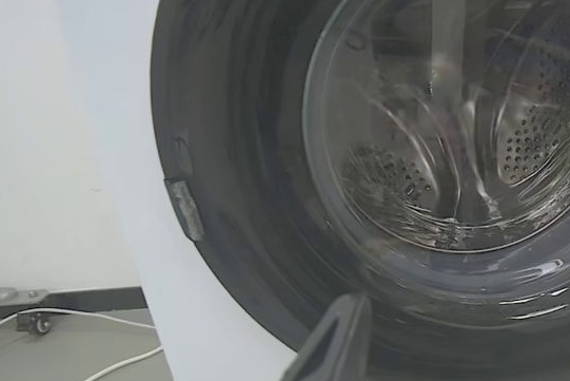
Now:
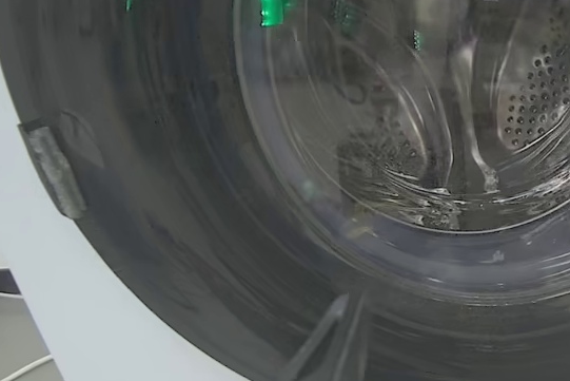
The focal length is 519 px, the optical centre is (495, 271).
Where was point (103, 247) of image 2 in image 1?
[213, 259]
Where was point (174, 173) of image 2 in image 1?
[261, 209]
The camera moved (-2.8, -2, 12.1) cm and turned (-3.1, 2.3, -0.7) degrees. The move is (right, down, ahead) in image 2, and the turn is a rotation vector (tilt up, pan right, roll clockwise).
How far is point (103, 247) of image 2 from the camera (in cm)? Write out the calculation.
Match in image 1: (213, 259)
Lens distortion: too large to triangulate
Depth by eye ~ 26.3 cm
